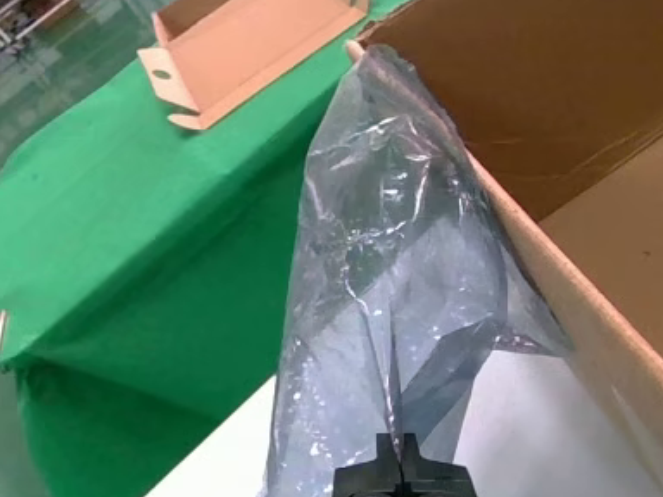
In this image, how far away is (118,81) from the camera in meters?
1.129

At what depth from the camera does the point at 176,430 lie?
2.539 ft

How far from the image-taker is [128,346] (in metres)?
0.708

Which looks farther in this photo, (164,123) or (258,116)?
(164,123)

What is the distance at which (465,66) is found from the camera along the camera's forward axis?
31.7 cm

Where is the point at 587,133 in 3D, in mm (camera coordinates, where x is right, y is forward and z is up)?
(142, 366, 64)

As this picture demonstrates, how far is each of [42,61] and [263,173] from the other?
5825mm

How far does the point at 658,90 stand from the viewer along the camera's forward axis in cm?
36.7

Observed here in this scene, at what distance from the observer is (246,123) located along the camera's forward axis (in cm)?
75.5

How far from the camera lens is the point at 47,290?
0.732 meters

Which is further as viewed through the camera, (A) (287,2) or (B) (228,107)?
(A) (287,2)

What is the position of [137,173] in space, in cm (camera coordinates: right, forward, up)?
(-23.1, 81.8, 9.0)

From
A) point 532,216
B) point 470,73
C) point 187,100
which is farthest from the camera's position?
point 187,100

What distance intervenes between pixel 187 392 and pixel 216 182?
0.235 meters

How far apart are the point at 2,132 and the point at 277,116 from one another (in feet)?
15.564

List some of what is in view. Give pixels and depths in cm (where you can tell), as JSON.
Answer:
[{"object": "box", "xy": [653, 57], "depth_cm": 35.5}, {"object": "crinkled grey packaging", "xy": [377, 247]}]

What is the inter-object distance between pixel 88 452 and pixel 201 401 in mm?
127

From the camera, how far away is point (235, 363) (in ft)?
2.502
